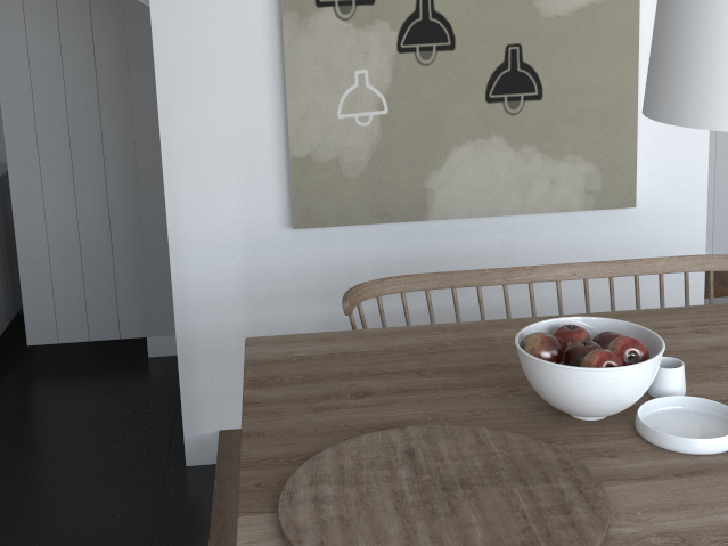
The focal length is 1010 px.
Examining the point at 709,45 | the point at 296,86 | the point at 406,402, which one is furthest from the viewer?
the point at 296,86

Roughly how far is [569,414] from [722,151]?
3.33 metres

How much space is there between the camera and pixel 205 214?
3721 millimetres

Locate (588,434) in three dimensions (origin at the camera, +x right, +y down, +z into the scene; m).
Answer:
(0.47, 0.33, 2.14)

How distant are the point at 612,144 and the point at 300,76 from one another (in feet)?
3.91

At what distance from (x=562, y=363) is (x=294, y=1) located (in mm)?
1825

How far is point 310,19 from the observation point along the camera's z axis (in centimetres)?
350

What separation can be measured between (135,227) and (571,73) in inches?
91.9

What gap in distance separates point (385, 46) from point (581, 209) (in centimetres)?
97

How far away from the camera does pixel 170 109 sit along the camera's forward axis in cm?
360

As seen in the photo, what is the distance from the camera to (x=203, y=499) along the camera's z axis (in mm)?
3746

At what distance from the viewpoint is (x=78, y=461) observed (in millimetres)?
4073

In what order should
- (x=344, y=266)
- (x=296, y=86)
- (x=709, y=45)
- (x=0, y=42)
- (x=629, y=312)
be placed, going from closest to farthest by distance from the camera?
(x=709, y=45)
(x=629, y=312)
(x=296, y=86)
(x=344, y=266)
(x=0, y=42)

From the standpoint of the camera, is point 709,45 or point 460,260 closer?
point 709,45

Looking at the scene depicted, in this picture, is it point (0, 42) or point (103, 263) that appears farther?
point (103, 263)

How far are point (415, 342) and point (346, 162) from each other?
45.4 inches

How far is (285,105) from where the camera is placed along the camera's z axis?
3635 millimetres

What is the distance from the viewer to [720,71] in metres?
1.88

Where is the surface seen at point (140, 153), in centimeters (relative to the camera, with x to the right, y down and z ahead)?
(-108, -58, 483)

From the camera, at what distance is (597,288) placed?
3962 mm

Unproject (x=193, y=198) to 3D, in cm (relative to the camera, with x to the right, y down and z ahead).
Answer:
(-63, -27, 370)

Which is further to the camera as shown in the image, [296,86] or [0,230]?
[0,230]

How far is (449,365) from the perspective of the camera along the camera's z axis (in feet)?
8.30
